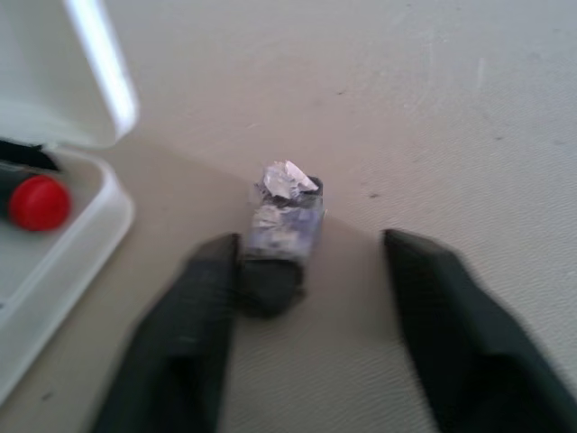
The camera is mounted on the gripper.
If I drew a straight line from the small grey-black block at (281,236) to the point at (410,190), how long would it be, in cm? Answer: approx. 4.6 cm
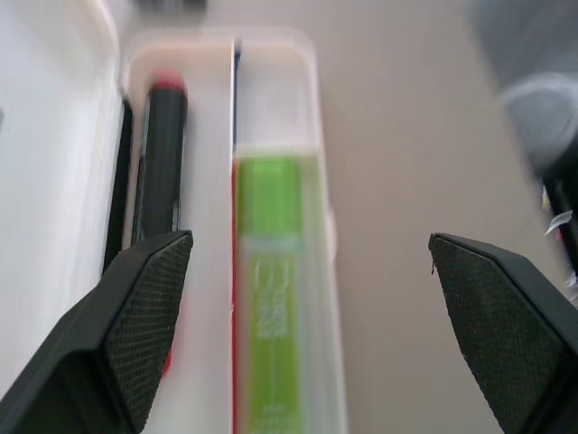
If I drew a straight line from the point at (142,111) to the point at (153,319), how long would it be, in cm? Answer: approx. 12.5 cm
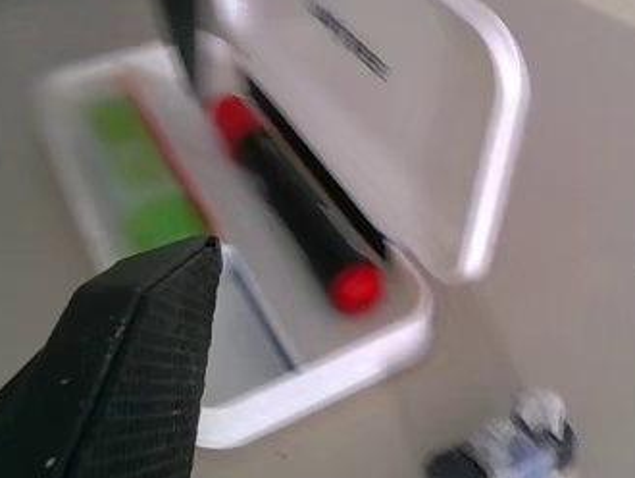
If I drew a straight line from the point at (460,70) to the block at (501,463), how long would it be, in cm? Answer: approx. 10.1 cm
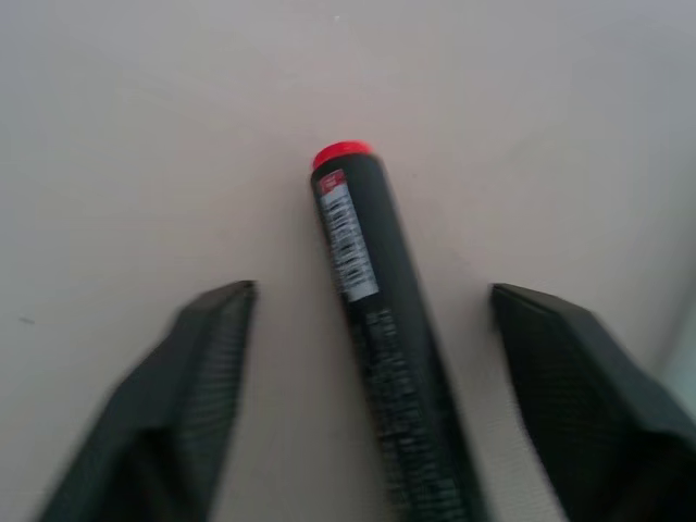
If I drew a straight line from the point at (437,434) to the red marker at (371,327), how long would it be, in cm? Answer: approx. 2.3 cm
